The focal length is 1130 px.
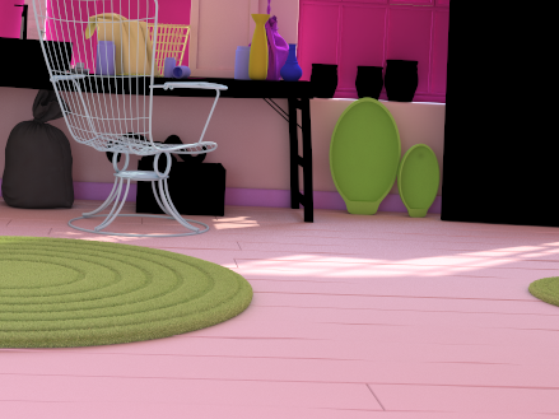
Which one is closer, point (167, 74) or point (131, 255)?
point (131, 255)

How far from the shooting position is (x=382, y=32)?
742cm

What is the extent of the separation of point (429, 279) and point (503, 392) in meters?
1.72

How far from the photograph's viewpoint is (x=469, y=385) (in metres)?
3.37

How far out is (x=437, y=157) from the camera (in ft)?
24.1

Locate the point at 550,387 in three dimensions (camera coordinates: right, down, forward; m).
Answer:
(0.79, 0.52, 3.40)

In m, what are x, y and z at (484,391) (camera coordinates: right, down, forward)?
(0.58, 0.52, 3.32)

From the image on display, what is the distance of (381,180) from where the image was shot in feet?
23.6

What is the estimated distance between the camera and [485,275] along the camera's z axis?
5.19 metres

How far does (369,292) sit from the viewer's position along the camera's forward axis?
465 centimetres

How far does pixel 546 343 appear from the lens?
3961 mm

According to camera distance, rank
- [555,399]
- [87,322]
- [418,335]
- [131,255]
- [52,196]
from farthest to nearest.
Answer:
1. [52,196]
2. [131,255]
3. [418,335]
4. [87,322]
5. [555,399]

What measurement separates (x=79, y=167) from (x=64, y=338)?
12.1ft

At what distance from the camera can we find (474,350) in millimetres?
3789

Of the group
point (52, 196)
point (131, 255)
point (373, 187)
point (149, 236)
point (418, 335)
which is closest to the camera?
point (418, 335)

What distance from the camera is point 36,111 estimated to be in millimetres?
6499

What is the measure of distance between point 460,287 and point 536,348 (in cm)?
101

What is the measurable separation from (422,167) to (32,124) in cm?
245

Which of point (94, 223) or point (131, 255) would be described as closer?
point (131, 255)

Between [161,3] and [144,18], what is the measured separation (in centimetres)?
15

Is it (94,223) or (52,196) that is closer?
(94,223)

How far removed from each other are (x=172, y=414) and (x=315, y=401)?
0.42m

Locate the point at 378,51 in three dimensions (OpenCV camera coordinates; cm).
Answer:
(66, -104, 744)
